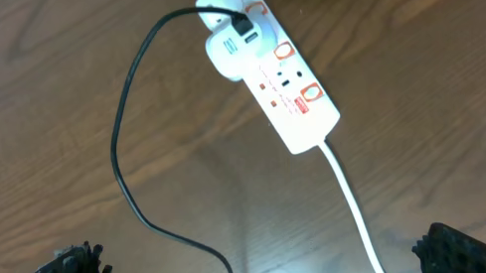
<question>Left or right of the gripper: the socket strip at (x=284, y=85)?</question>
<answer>Right.</answer>
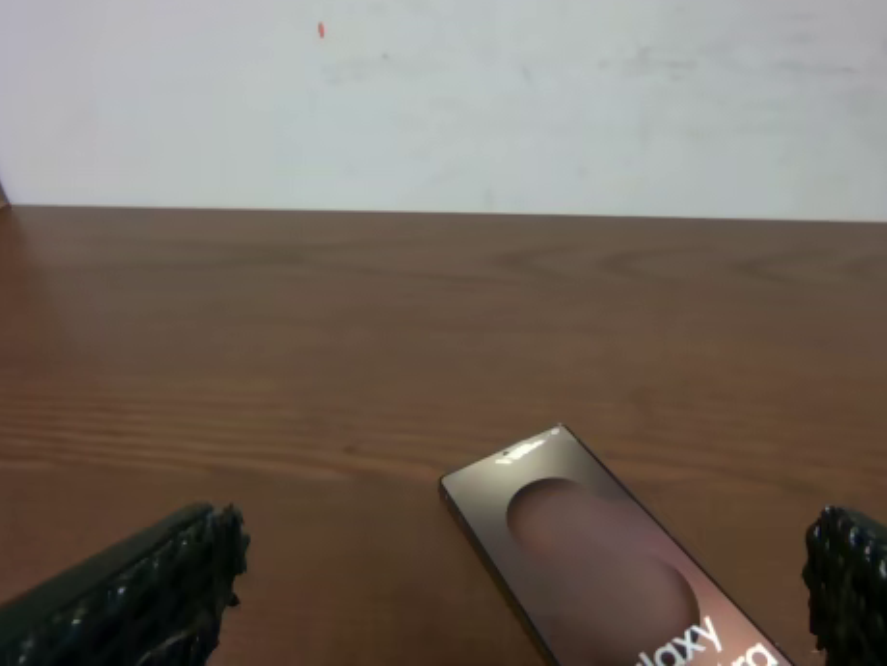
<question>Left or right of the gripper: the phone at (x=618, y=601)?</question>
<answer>Right.</answer>
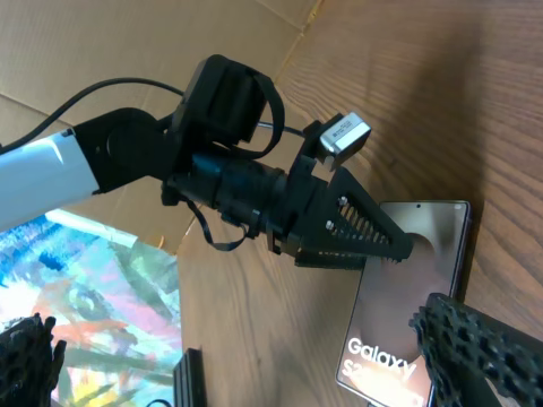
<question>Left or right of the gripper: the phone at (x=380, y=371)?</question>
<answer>Right.</answer>
